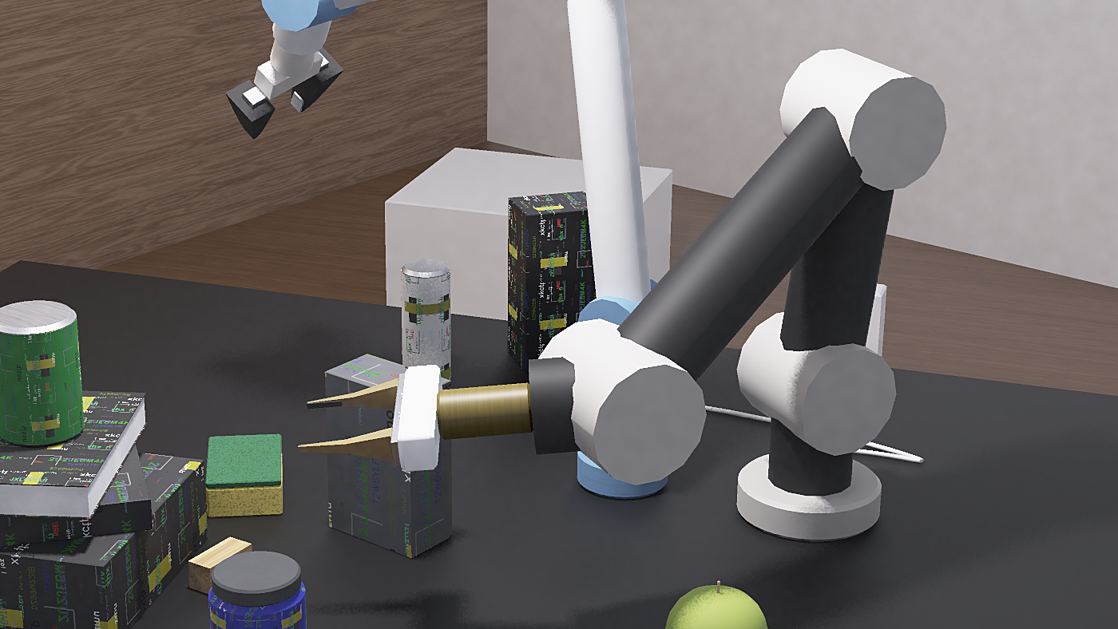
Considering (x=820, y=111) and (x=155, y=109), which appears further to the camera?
(x=155, y=109)

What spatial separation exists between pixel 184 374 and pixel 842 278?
2.614ft

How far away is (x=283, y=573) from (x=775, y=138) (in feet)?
12.315

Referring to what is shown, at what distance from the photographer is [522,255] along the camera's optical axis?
2.313 m

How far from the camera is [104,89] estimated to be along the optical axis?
4769mm

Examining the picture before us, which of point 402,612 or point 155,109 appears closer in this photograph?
point 402,612

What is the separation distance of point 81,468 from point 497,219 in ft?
8.619

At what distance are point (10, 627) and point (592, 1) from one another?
748 mm

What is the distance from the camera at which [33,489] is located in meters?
1.748

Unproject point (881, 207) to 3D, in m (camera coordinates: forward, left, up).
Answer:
(1.906, -0.290, 0.097)

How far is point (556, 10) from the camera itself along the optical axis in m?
5.632

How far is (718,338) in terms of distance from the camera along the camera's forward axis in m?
1.764

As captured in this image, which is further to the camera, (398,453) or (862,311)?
(862,311)

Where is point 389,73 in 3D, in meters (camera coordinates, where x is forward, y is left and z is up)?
(5.521, 0.442, 0.628)

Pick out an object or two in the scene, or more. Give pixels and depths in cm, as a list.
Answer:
- can [39, 374]: 178.5 cm

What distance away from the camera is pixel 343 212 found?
5289 millimetres

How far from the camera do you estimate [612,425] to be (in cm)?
168.5

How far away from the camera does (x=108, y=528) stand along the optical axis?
5.869 ft
